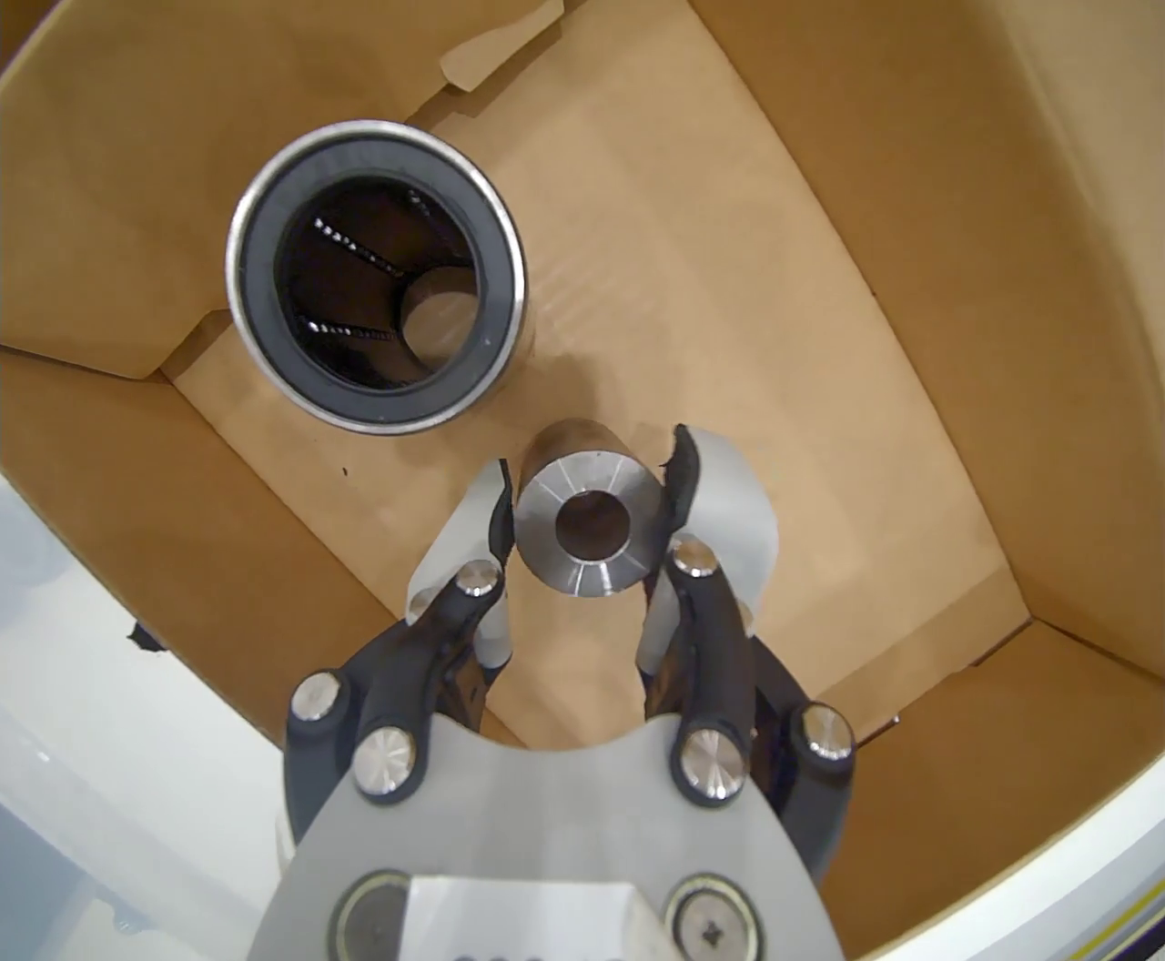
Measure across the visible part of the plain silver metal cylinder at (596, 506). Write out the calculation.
Physical span ≈ 3.4 cm
Edge pixels: (515, 508), (660, 506)
Span in the image = √((660 - 515)² + (508 - 506)²) = 145 px
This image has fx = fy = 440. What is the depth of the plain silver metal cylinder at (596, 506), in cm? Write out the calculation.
Depth = focal length × physical span / span in the image = 440 × 3.4 / 145 = 10.3 cm
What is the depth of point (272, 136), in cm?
10.0
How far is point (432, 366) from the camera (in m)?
0.137
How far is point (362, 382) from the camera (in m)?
0.076
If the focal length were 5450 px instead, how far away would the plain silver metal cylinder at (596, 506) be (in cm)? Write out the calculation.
Depth = focal length × physical span / span in the image = 5450 × 3.4 / 145 = 127.8 cm
